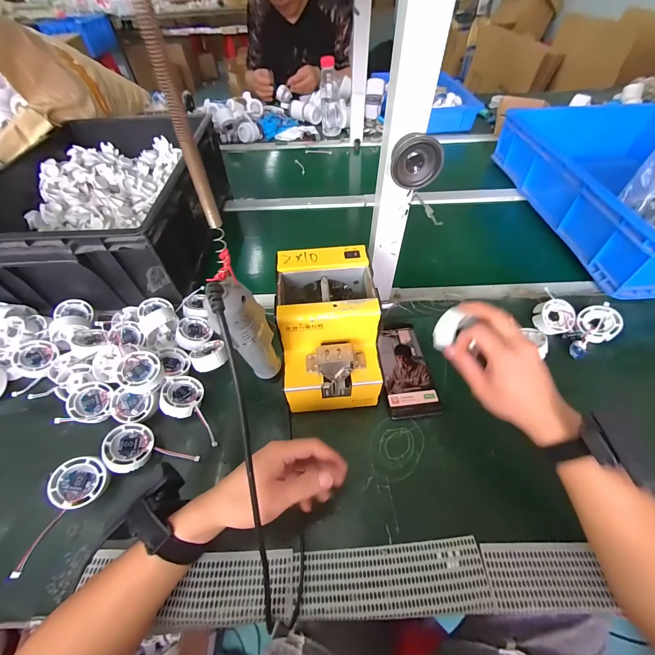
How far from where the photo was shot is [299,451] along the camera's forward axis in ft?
1.046

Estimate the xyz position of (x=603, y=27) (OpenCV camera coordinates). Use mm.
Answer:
(1452, -1577, 1591)

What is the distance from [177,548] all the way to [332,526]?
161mm

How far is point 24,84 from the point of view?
25.26 inches

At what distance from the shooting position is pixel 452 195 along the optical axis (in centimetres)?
80.2

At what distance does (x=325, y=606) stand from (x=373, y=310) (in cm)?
30.9

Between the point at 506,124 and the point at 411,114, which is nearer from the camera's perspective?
the point at 411,114

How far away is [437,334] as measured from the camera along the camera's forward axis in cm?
38.0

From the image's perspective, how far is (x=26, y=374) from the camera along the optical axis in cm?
48.4

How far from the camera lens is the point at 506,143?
0.805 m

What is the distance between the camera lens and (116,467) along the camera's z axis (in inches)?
14.44

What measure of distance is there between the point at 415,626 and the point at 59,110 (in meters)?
1.269

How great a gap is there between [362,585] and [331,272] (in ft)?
1.171

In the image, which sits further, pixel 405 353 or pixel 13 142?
pixel 13 142

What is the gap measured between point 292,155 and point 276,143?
0.059m

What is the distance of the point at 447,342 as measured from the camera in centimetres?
37.3

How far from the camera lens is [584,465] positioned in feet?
0.929

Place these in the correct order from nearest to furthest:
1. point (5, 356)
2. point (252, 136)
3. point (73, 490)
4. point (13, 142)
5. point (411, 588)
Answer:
point (411, 588) → point (73, 490) → point (5, 356) → point (13, 142) → point (252, 136)

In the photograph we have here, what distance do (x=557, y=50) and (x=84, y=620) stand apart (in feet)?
9.420

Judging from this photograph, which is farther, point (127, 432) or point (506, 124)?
point (506, 124)

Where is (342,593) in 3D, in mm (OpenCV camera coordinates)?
(15, 271, 308)

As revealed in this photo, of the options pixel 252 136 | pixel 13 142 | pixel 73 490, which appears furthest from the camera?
pixel 252 136

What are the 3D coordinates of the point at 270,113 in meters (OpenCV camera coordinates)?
(-0.201, -0.749, 1.058)
